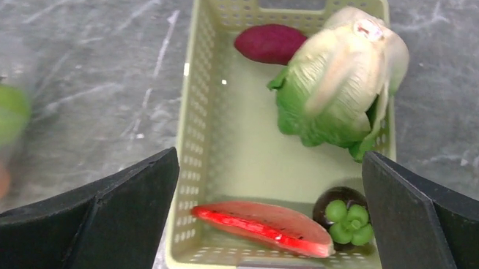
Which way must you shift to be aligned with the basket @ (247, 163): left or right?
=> Going by the photo, left.
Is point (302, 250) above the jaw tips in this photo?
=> No.
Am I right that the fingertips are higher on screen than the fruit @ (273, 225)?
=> Yes.
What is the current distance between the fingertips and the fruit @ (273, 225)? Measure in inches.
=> Approximately 7.3 in.
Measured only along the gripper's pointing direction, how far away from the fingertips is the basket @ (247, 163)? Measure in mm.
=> Roughly 121 mm.
